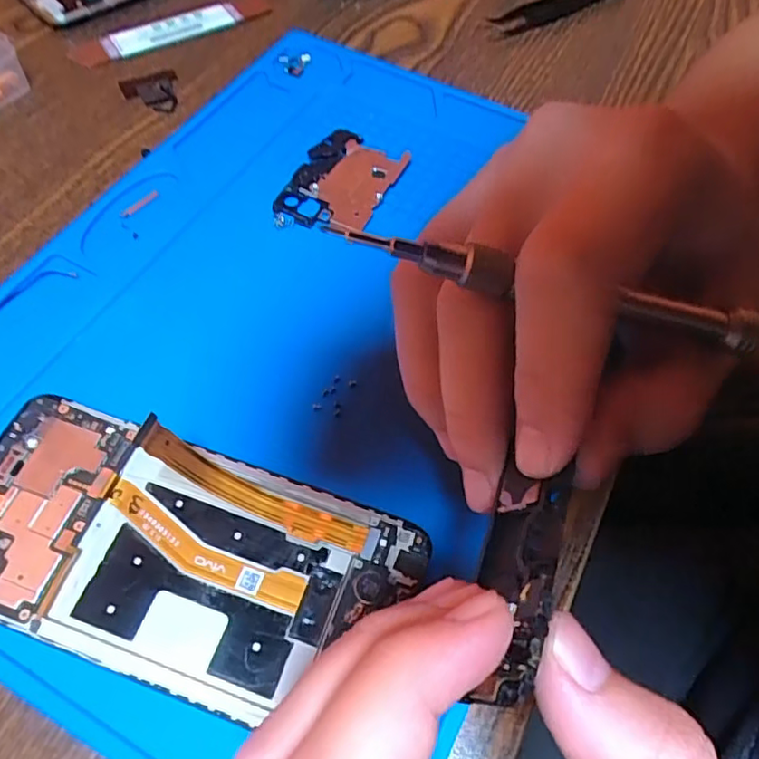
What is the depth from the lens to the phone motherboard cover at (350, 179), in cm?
28.4
